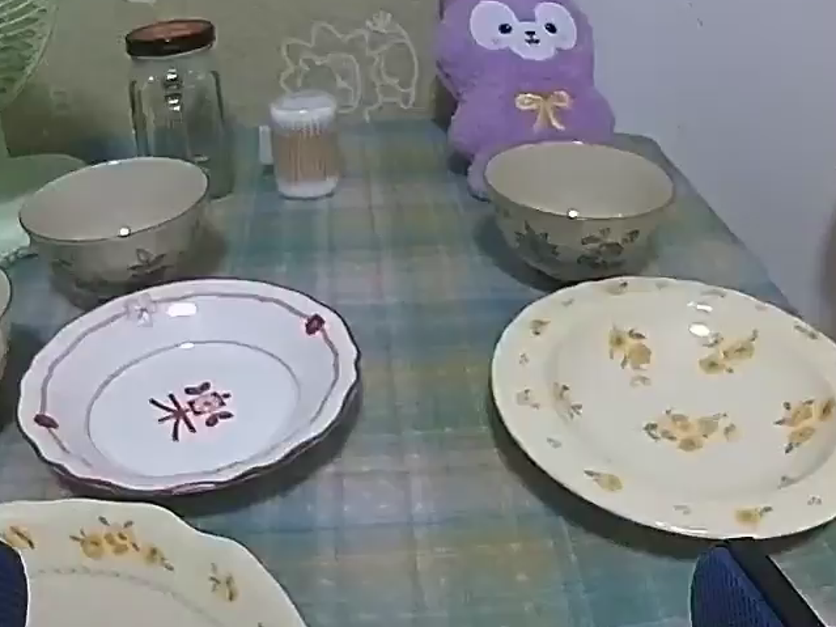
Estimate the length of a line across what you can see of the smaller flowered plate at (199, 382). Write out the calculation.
Physical size ≈ 17.3 cm
Edges: (21, 427), (355, 347)
Size in the image = √((355 − 21)² + (427 − 347)²) = 343 px
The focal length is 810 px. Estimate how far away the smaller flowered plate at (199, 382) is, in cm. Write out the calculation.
Depth = focal length × physical size / size in the image = 810 × 17.3 / 343 = 40.9 cm
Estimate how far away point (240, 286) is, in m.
0.47
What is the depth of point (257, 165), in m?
0.70
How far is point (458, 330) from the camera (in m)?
0.48
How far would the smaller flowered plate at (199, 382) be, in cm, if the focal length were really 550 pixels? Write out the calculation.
Depth = focal length × physical size / size in the image = 550 × 17.3 / 343 = 27.7 cm
